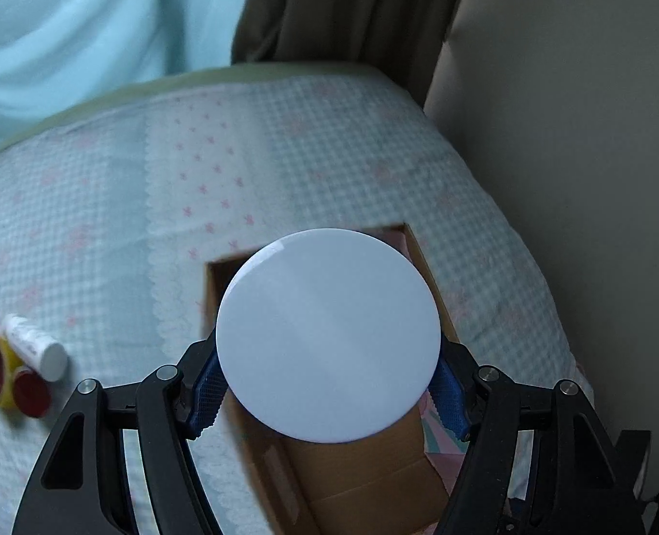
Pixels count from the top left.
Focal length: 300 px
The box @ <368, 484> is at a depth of 244 mm.
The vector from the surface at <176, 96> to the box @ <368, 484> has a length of 637 mm.
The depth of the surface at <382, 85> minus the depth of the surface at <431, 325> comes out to 448 mm.
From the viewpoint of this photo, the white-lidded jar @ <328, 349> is 84 mm away.
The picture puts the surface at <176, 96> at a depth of 418 mm.
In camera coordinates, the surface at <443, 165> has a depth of 468 mm.
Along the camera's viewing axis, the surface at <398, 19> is 528 mm out.
